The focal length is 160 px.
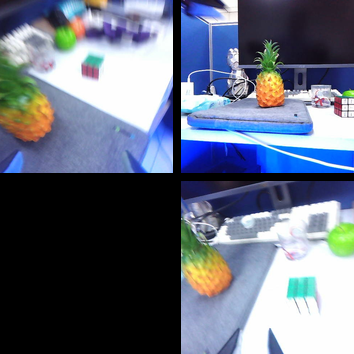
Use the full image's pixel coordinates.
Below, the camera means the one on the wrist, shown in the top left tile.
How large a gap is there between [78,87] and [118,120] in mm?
154

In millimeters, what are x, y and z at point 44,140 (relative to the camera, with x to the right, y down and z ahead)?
(-88, 114, 349)

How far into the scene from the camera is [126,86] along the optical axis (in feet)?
1.586

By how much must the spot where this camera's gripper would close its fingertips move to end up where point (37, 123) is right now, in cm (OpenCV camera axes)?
(-7.9, 2.9, 19.9)

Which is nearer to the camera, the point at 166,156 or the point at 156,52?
the point at 156,52

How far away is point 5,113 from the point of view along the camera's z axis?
0.869 feet

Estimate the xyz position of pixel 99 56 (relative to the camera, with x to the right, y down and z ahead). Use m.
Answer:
(0.037, -0.090, 0.492)

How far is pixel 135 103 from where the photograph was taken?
43.7 centimetres

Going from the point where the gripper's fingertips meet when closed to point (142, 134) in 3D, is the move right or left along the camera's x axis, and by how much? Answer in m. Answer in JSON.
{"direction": "right", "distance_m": 0.126}

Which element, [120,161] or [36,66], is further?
[36,66]

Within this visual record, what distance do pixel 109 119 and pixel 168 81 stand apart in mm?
242

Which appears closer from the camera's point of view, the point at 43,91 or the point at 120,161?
the point at 120,161

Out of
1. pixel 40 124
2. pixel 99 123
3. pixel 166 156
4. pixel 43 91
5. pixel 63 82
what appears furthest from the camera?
pixel 166 156

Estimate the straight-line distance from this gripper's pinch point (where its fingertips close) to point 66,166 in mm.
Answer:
244

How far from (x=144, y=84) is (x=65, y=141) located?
0.941 ft

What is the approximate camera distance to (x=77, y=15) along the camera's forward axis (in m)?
0.732

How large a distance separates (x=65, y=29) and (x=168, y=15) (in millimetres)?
474

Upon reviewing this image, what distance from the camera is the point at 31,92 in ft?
0.968

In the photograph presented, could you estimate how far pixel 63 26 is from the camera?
0.649 metres

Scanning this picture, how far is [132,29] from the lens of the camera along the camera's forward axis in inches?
23.46

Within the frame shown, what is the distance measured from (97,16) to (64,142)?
0.483 metres

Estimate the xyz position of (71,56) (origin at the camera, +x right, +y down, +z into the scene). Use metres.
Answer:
(-0.054, -0.109, 0.592)

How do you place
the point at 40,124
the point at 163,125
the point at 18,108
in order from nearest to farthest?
the point at 18,108 < the point at 40,124 < the point at 163,125

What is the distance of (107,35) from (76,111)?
0.332 m

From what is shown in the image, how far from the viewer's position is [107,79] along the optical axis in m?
0.505

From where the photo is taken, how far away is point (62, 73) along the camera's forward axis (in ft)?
1.729

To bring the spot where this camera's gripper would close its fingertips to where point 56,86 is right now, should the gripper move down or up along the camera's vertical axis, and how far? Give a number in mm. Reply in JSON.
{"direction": "up", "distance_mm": 39}
